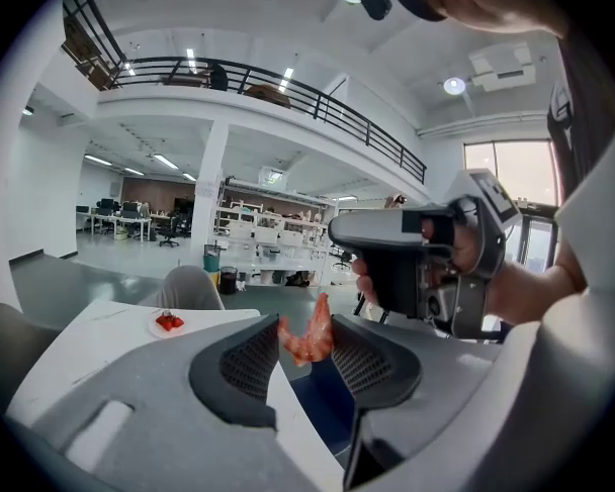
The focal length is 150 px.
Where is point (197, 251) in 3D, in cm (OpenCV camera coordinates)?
(-148.0, 7.5, 180.3)

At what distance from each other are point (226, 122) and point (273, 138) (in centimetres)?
73.1

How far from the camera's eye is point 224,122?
5.167 ft

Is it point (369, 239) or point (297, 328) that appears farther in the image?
point (297, 328)

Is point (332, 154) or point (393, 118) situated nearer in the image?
point (332, 154)

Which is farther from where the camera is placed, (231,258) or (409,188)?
(409,188)

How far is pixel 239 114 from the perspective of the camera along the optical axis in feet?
5.308

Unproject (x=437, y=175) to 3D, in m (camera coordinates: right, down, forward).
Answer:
(3.959, -2.134, 3.555)

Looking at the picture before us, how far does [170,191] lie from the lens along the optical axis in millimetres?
5059

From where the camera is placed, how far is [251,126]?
1.738 meters

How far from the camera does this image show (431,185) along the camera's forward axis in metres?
3.761

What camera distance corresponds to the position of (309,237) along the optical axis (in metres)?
2.700

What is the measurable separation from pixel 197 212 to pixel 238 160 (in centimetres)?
266.6

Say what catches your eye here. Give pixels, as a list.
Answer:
- shrimp [312,335]

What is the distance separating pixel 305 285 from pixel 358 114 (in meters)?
3.720

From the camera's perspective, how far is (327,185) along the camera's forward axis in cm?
493.1

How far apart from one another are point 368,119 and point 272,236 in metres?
3.290

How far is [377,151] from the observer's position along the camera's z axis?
2.973m
